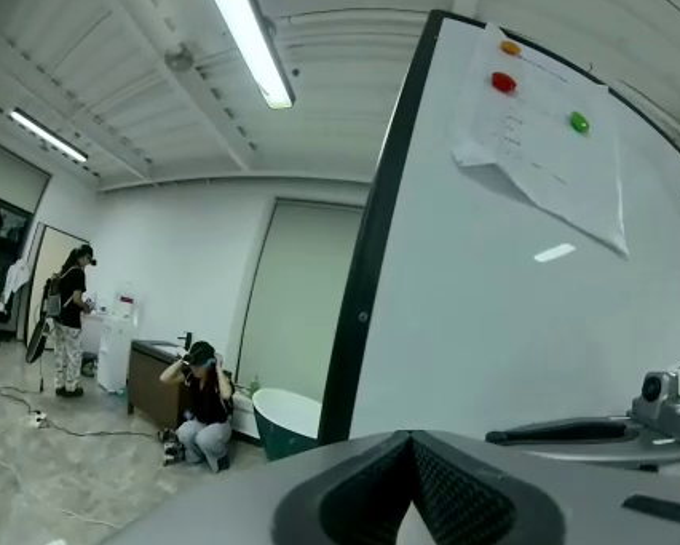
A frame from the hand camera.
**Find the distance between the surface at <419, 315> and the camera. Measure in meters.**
0.153 metres

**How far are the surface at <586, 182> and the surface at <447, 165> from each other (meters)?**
0.158 metres

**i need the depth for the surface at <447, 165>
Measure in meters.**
0.181 metres

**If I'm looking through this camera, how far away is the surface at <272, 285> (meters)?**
2.632 metres

